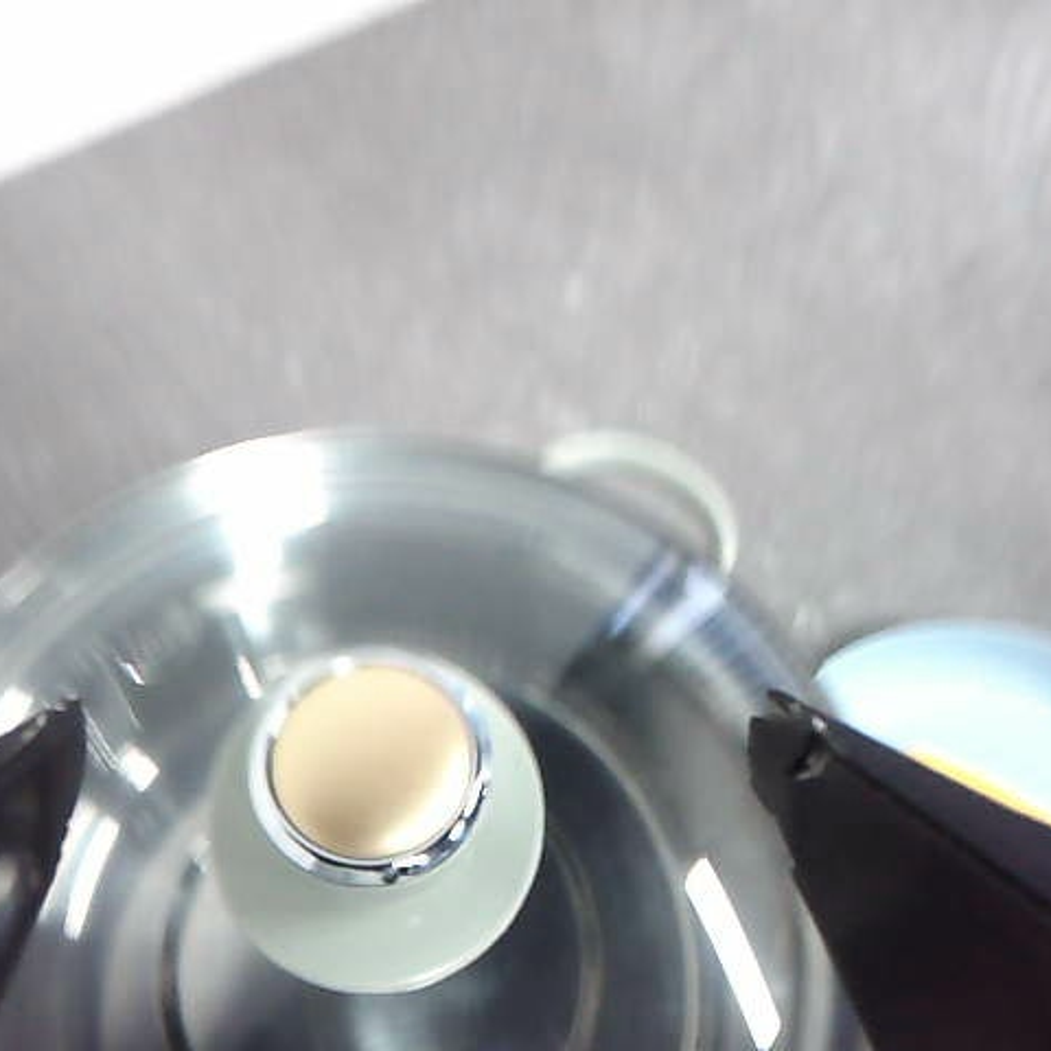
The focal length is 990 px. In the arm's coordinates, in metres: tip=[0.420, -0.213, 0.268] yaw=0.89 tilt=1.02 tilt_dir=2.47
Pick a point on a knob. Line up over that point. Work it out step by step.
Knob: pixel (375, 822)
Where the gripper would land: (430, 882)
Gap right in the picture ≈ -0.010 m
Gap up in the picture ≈ 0.010 m
Picture right, in the arm's axes = (cos(yaw), sin(yaw)) = (cos(0.89), sin(0.89)) = (0.629, 0.777)
Picture up, in the arm's axes = (-sin(yaw), cos(yaw)) = (-0.777, 0.629)
Move = gap right * picture right + gap up * picture up = -0.010 * (0.629, 0.777) + 0.010 * (-0.777, 0.629) = (-0.014, -0.001) m
New position = tip + move = (0.420, -0.213) + (-0.014, -0.001) = (0.406, -0.214) m
Length of the move = sqrt((-0.014)^2 + (-0.001)^2) = 0.014 m
Lined up before moving (within 0.02 m)? 0.014 < 0.02, so yes
